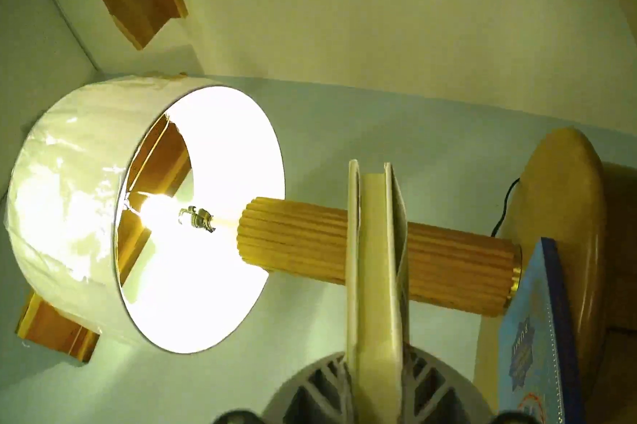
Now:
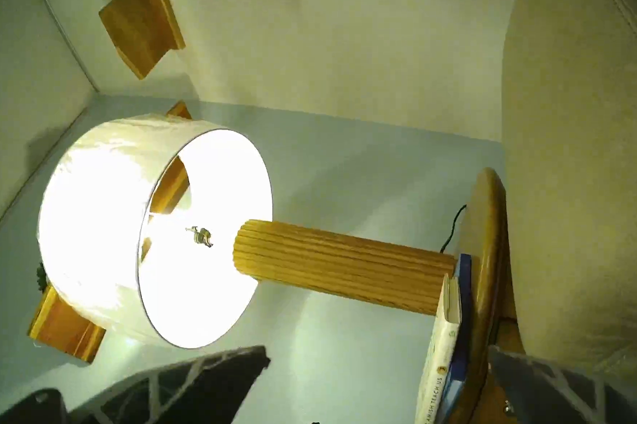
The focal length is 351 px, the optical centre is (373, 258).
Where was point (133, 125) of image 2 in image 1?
[115, 85]
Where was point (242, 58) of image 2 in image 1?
[250, 24]
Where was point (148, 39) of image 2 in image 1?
[147, 7]
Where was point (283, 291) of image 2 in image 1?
[299, 285]
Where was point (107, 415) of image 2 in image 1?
on the gripper
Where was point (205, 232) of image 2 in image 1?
[205, 214]
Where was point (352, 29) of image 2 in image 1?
out of view
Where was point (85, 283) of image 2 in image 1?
[56, 278]
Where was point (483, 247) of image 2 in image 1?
[585, 227]
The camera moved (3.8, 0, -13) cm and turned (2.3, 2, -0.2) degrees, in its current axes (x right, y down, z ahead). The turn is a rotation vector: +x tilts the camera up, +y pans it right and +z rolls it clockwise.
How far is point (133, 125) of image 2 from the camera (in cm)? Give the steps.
Match in image 1: (115, 85)
Lens distortion: too large to triangulate
Depth by eye ≈ 60.0 cm
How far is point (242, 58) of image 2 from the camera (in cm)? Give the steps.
Match in image 1: (250, 24)
Lens distortion: too large to triangulate
Depth by eye ≈ 127.9 cm
